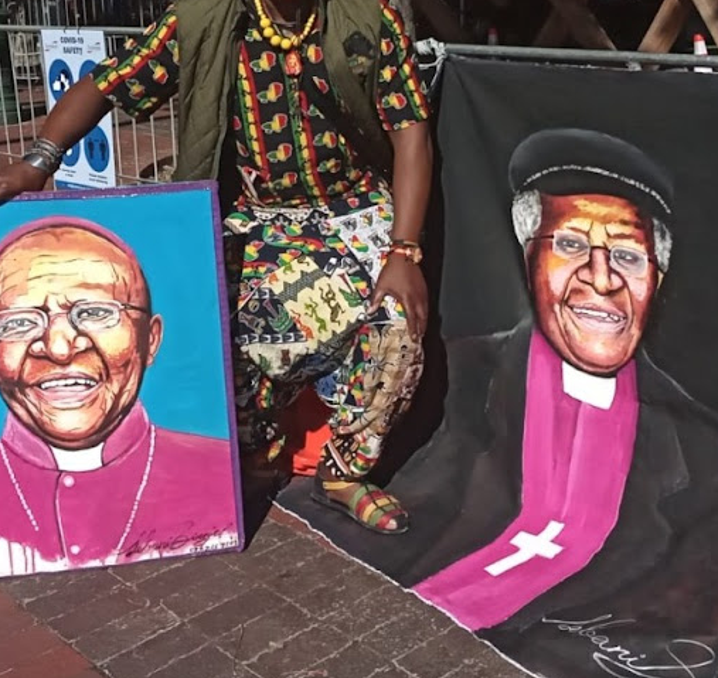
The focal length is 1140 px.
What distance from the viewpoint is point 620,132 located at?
325cm

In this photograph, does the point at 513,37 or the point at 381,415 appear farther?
the point at 513,37

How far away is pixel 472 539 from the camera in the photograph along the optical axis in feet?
12.1

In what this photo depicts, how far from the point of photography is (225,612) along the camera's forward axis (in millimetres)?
3430

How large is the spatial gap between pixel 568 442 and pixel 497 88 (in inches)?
45.1

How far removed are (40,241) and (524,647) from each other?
182cm

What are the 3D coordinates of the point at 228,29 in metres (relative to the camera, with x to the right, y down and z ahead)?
(-0.40, -0.94, 3.46)

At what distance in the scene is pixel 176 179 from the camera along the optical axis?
3.72m

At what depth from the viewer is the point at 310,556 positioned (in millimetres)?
3757

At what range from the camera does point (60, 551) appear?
361 centimetres

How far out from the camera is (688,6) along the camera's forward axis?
788 centimetres

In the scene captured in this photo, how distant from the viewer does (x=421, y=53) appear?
3.91 meters

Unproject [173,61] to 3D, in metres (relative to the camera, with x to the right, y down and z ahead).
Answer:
(-0.58, -0.87, 3.56)

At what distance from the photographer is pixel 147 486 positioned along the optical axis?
141 inches

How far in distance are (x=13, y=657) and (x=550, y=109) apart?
2232mm

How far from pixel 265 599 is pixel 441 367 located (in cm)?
107

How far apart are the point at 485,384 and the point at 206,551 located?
3.54 ft

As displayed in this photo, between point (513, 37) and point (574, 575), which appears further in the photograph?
point (513, 37)

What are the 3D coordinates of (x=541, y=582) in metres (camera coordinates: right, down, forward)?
(0.54, 0.73, 3.41)

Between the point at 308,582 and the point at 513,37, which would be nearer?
the point at 308,582

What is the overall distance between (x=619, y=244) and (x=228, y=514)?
1.50 m
